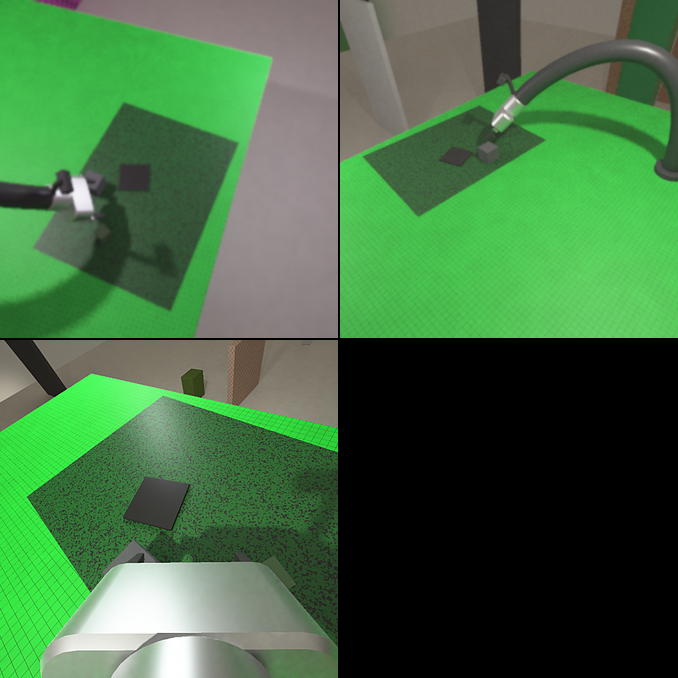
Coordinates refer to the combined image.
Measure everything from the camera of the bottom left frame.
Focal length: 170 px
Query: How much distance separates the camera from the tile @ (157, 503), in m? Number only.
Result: 0.275
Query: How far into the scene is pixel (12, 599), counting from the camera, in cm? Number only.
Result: 26.3
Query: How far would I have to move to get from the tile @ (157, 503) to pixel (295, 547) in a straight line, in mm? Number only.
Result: 197
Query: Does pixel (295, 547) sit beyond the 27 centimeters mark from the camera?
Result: No.
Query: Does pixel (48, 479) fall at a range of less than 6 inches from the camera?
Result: No.
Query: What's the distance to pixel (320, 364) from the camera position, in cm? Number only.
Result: 173.7
